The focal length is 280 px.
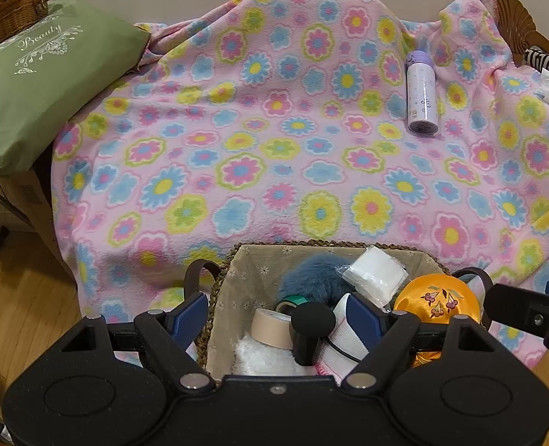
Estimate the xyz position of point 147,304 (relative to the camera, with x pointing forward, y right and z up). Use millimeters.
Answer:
(336, -170, -106)

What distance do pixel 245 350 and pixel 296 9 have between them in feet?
1.932

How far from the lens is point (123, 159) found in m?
0.391

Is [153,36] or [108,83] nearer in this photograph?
[108,83]

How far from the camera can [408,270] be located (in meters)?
0.297

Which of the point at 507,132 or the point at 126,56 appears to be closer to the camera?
the point at 507,132

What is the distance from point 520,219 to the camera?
307 millimetres

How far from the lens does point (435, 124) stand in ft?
1.472

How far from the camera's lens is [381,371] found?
59 mm

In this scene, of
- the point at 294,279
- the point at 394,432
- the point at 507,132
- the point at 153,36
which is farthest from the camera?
the point at 153,36

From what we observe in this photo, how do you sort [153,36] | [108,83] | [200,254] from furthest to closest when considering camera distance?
[153,36], [108,83], [200,254]

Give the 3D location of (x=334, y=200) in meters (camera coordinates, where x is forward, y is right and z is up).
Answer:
(0.328, 0.071, 0.026)

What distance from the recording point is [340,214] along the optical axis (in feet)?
1.046

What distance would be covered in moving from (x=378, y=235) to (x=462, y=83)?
441 millimetres

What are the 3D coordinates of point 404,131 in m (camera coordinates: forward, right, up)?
(0.492, 0.254, 0.182)

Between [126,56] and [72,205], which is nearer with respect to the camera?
[72,205]

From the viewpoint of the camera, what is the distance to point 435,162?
413 mm

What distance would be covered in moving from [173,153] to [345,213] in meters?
0.267

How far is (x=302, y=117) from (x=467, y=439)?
0.542 meters

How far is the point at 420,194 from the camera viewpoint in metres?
0.349

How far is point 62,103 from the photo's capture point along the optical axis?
0.324 meters

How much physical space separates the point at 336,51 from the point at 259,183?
1.157 feet

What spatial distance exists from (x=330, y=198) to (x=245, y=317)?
168mm
